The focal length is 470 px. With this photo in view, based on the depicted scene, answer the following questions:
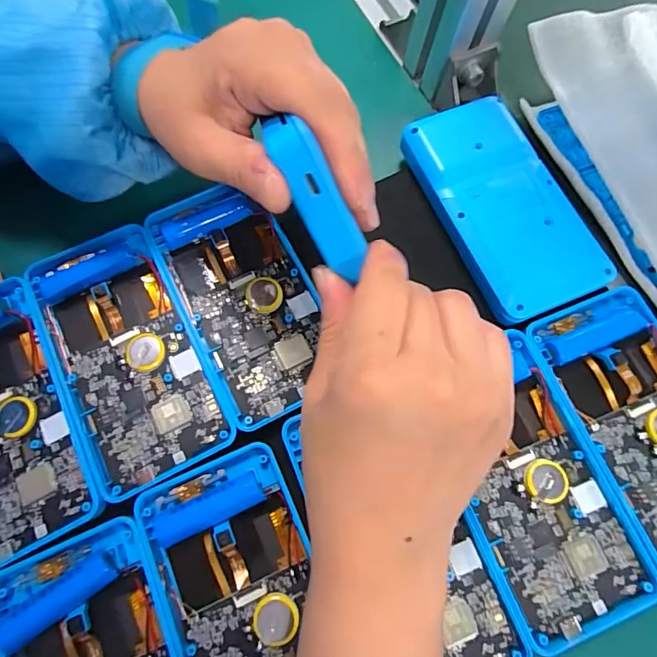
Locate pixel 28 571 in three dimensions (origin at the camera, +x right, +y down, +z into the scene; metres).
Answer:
(-0.141, 0.114, 0.217)

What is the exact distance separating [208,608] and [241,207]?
0.206 meters

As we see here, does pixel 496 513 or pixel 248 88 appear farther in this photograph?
pixel 496 513

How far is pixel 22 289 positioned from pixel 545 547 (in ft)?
0.989

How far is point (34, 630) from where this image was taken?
0.201 meters

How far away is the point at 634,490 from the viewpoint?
0.244 m

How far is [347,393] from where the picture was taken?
0.149 meters

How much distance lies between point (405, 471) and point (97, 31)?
0.208 meters

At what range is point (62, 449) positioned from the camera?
228mm

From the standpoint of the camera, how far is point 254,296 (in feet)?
0.851

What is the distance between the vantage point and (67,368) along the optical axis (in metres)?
0.241

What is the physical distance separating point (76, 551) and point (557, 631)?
22.6 centimetres

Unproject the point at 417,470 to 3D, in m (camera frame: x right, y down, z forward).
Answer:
(0.029, 0.046, 0.157)

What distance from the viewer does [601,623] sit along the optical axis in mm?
224

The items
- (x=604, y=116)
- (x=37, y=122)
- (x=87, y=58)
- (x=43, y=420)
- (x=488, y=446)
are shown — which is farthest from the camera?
(x=604, y=116)

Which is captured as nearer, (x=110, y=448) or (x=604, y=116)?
(x=110, y=448)

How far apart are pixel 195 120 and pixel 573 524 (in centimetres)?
25.3

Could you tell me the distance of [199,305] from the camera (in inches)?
10.09

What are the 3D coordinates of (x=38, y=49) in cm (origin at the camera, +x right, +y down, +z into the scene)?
(-12.1, -11.6, 18.6)

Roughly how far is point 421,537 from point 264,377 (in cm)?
11.6

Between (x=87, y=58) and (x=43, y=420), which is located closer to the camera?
(x=87, y=58)

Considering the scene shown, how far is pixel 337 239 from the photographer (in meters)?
0.178

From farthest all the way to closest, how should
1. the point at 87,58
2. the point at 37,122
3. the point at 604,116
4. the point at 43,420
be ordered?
the point at 604,116, the point at 43,420, the point at 37,122, the point at 87,58
